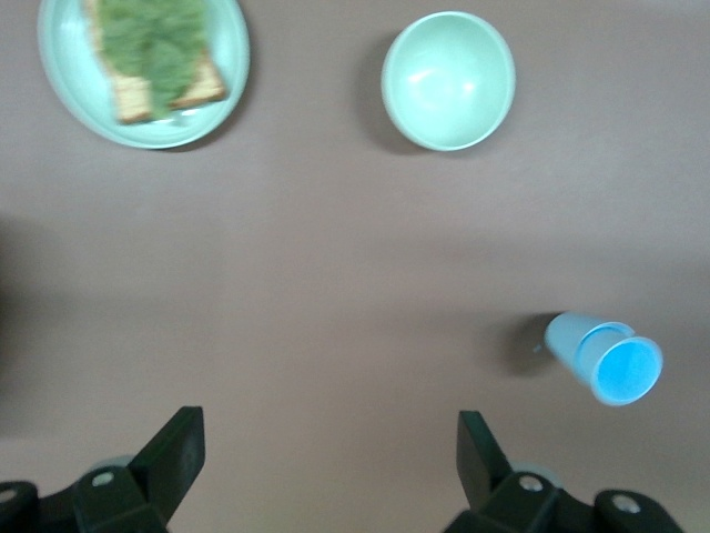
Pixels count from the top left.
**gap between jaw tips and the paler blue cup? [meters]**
0.441 meters

